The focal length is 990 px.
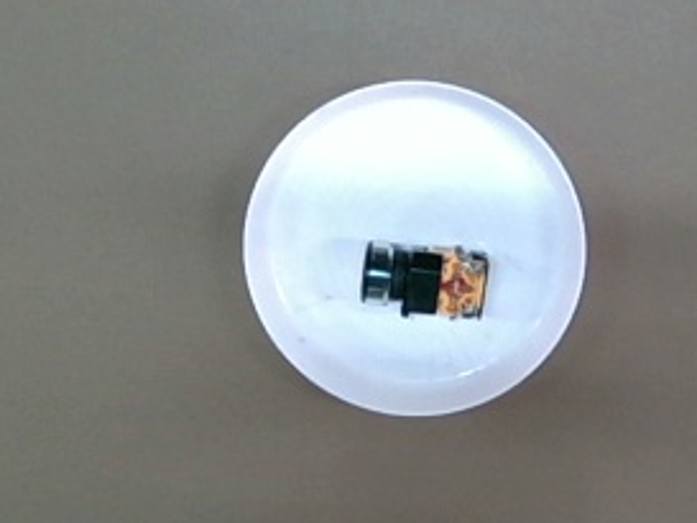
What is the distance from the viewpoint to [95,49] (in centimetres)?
55.4

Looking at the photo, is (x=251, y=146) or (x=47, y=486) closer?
(x=251, y=146)

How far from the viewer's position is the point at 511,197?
1.766 feet

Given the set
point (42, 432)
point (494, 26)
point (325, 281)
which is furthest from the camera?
point (42, 432)

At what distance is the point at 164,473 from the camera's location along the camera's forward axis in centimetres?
60.0

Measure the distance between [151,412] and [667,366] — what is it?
0.301m

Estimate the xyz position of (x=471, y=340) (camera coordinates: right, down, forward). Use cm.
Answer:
(7.0, 4.5, 55.6)

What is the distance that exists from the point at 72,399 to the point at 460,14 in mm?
313

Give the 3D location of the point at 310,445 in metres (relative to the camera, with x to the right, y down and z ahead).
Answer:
(-0.021, 0.108, 0.585)

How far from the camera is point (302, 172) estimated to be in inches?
21.53

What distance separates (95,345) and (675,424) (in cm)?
33.9

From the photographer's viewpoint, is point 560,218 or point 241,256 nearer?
point 560,218

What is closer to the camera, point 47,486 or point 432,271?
point 432,271

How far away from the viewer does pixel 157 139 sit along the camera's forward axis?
0.560 meters

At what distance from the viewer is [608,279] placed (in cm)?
54.4

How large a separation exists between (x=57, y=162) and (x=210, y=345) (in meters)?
0.131

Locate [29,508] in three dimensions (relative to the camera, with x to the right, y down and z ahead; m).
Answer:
(-0.189, 0.149, 0.614)

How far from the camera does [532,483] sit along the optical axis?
1.883 ft

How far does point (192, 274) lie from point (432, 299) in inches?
5.52

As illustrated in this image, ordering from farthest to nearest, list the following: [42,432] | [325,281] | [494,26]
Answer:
[42,432], [325,281], [494,26]

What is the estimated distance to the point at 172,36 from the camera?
1.797 ft

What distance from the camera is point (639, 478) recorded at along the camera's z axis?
566mm

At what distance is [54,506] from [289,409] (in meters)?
0.156
